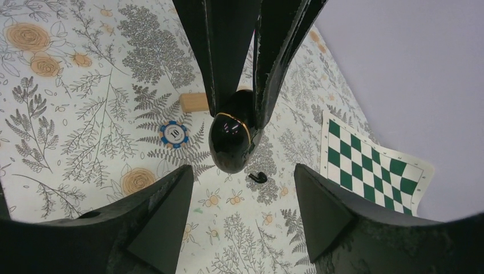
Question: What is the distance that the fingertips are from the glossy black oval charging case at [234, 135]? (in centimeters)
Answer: Looks like 2.7 centimeters.

